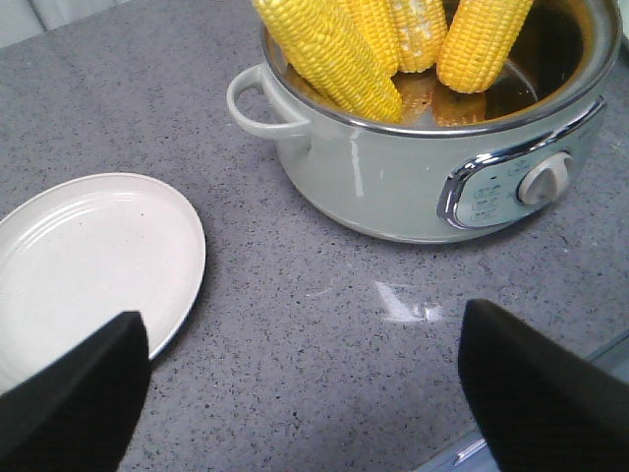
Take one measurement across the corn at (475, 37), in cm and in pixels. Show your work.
Physical span: about 4.6 cm
Opposite edges: (451, 26), (508, 52)
Span in pixels = sqrt((508 - 451)^2 + (52 - 26)^2) = 63 px
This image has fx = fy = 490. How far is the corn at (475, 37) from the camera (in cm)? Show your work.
Distance from the camera = focal length * physical span / span in pixels = 490 * 4.6 / 63 = 35.8 cm
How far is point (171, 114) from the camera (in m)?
0.513
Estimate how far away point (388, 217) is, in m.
0.335
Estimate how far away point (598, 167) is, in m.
0.411
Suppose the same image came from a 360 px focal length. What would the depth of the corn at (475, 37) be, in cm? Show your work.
Distance from the camera = focal length * physical span / span in pixels = 360 * 4.6 / 63 = 26.3 cm
